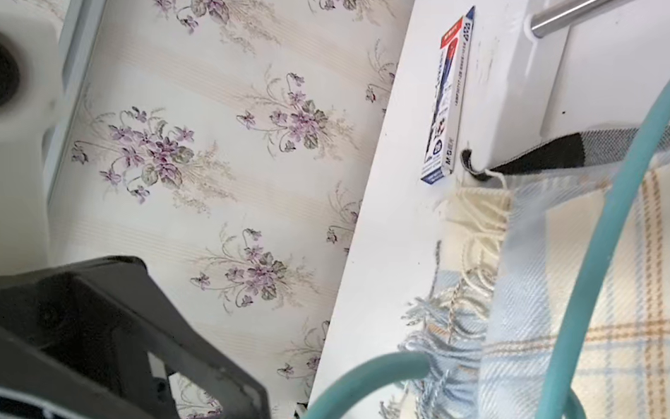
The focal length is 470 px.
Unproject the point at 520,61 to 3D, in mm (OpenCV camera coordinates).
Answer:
(147, -108, 365)

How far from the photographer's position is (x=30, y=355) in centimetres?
12.6

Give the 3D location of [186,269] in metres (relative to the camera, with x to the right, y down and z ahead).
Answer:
(-0.201, 0.086, 0.756)

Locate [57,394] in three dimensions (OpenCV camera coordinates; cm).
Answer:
(-5.8, 3.9, 11.8)

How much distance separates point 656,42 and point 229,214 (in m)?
0.615

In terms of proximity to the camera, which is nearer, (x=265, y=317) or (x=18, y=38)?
(x=18, y=38)

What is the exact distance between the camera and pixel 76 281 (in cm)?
16.2

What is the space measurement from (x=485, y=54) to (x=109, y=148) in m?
0.506

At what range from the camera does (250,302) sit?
77.6cm

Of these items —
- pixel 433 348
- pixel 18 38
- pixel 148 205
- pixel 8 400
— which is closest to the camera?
pixel 8 400

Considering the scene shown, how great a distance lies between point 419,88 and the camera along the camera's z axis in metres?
0.654

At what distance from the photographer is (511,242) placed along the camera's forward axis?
1.009 feet

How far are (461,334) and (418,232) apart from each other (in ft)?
0.655

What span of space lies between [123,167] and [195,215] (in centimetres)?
10.1

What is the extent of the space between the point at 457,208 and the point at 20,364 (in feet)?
1.008

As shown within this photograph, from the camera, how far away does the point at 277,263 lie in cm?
78.6

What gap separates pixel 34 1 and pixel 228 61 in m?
0.212

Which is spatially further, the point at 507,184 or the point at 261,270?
the point at 261,270

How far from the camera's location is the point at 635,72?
288 millimetres

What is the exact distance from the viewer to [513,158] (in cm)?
34.4

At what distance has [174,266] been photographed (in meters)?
0.753

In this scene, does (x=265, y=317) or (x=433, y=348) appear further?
(x=265, y=317)

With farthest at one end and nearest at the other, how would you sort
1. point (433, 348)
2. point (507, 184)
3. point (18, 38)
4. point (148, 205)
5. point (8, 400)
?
point (148, 205) → point (433, 348) → point (507, 184) → point (18, 38) → point (8, 400)
